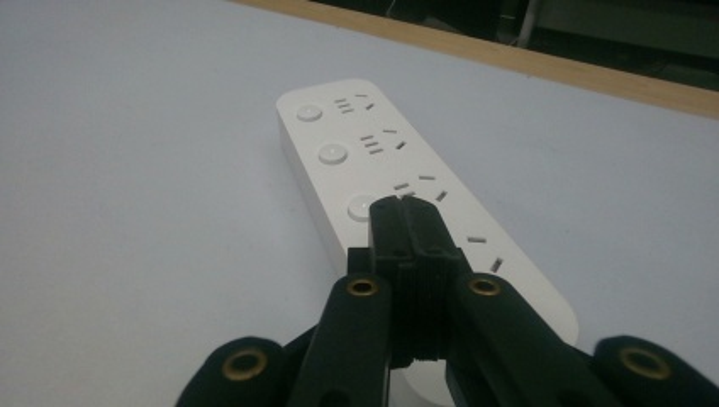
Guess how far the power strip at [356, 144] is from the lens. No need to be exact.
0.20 meters
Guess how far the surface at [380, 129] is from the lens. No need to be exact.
0.21 meters
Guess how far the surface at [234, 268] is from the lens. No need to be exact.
0.18 meters
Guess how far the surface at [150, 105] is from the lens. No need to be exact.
0.29 meters
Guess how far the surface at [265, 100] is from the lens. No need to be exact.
0.29 meters
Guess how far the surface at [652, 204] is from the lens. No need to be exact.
0.21 meters
